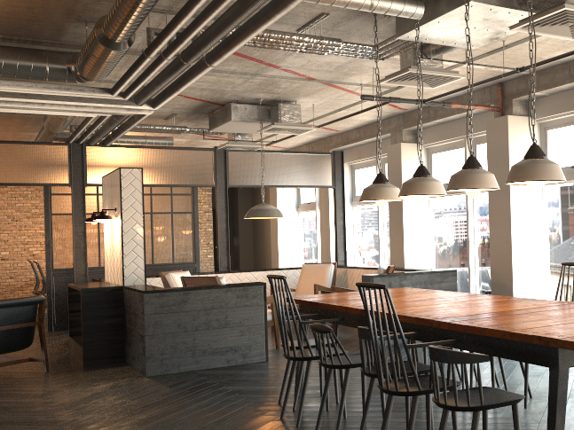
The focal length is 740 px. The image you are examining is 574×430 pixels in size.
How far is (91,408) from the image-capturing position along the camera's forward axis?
21.0ft

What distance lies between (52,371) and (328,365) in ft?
14.9

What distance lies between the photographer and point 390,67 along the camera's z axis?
26.5ft

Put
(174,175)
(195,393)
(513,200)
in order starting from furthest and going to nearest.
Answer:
(174,175)
(513,200)
(195,393)

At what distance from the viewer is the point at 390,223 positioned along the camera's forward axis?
1148 centimetres

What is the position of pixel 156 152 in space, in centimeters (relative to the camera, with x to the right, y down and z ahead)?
(-184, -92, 1202)

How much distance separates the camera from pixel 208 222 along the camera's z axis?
17.1 m

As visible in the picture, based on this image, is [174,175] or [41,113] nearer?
[41,113]

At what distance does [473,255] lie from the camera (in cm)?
1012

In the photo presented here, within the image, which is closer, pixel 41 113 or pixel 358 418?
pixel 358 418

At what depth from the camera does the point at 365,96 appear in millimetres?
8036

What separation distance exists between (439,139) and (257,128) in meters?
2.58

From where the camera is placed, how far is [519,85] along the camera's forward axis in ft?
27.7

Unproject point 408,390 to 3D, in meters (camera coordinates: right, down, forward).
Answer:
(0.62, 0.91, 3.78)

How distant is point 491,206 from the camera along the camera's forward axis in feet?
28.9

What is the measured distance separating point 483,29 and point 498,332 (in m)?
2.96

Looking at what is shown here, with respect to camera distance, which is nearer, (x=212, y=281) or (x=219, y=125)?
(x=212, y=281)

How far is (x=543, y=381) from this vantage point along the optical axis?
19.2ft

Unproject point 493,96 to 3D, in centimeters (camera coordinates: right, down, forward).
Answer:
(252, -150, 893)

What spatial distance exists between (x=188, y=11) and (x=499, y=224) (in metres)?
5.00

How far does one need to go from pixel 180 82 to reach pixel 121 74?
66.8 inches

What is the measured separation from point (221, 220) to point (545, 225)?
5457 millimetres

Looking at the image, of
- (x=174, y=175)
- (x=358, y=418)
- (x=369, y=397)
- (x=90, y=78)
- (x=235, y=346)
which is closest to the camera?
(x=369, y=397)
